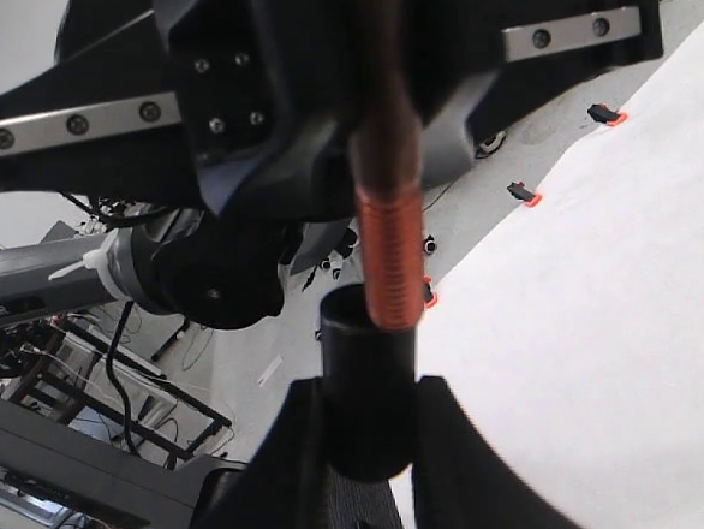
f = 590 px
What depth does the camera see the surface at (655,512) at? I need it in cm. 36.5 centimeters.
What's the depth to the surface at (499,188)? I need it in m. The camera is 2.204 meters from the surface at (499,188).
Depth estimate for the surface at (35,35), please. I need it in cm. About 331.1 centimeters from the camera.
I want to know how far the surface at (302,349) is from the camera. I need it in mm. Approximately 2570 millimeters.
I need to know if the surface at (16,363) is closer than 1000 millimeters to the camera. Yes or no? No.
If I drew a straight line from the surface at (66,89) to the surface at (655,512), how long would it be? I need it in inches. It's about 15.3 inches.
